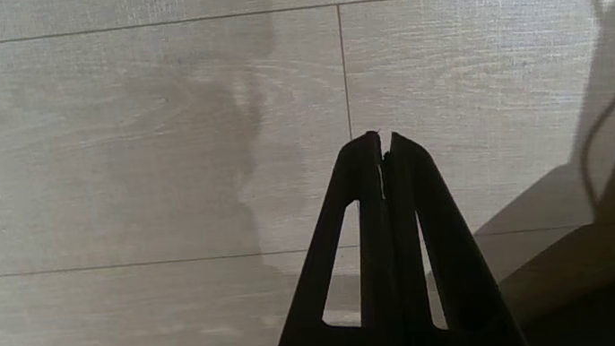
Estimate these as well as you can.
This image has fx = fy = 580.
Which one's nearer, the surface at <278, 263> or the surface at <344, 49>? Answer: surface at <344, 49>
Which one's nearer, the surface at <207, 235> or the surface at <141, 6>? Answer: surface at <141, 6>
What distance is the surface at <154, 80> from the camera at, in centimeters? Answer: 44
